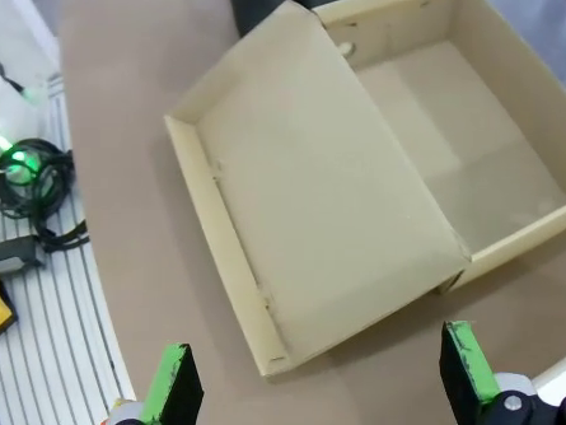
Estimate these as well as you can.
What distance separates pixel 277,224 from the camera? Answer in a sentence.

Pixel 277,224 lies at roughly 48.3 cm from the camera.

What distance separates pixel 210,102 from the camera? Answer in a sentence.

Pixel 210,102 lies at roughly 56.6 cm from the camera.

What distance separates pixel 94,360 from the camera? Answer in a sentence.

Pixel 94,360 lies at roughly 61.8 cm from the camera.

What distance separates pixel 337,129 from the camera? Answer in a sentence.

Pixel 337,129 lies at roughly 45.0 cm from the camera.

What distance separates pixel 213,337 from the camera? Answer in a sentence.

Pixel 213,337 lies at roughly 47.8 cm from the camera.

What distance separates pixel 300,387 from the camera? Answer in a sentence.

Pixel 300,387 lies at roughly 44.6 cm from the camera.

